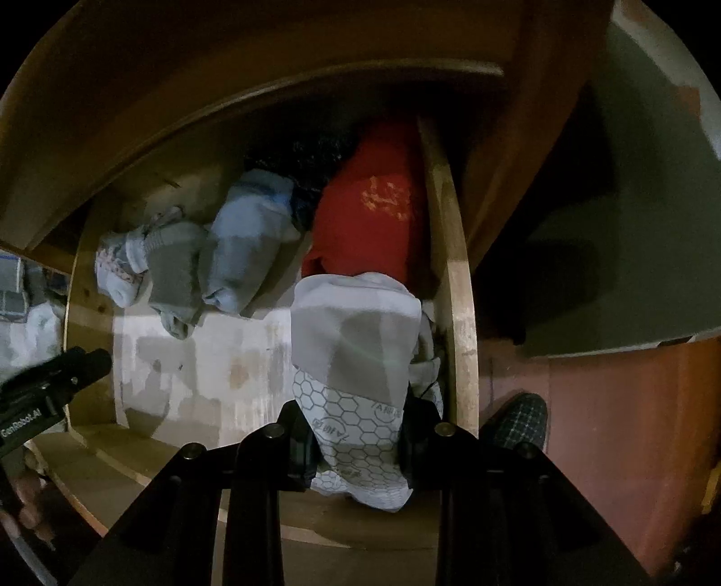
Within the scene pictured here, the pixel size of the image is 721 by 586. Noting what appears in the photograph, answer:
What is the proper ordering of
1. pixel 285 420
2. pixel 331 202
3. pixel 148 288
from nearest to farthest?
pixel 285 420 → pixel 331 202 → pixel 148 288

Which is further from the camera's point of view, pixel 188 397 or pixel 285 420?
pixel 188 397

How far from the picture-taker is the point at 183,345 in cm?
20.5

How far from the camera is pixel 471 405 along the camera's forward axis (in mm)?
100

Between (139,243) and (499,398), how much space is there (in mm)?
518

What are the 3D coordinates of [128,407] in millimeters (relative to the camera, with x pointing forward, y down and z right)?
(207, 107, -245)

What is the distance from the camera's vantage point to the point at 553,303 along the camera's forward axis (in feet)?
0.783

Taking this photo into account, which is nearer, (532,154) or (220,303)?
(532,154)

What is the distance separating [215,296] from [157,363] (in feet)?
0.385

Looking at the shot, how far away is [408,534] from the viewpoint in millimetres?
96

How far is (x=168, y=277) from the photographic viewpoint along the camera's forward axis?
18.1cm

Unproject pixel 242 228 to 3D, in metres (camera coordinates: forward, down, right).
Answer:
(0.162, -0.049, -0.073)

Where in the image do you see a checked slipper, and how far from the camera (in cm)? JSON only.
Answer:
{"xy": [517, 419], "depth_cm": 33.4}

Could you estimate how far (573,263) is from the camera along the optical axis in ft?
0.637

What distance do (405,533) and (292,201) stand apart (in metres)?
0.205

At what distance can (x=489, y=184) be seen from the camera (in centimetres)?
11.2

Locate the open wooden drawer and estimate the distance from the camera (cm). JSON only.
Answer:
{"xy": [455, 307], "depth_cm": 10.8}

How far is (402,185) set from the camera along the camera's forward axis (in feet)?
0.456

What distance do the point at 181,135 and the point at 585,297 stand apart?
286 mm
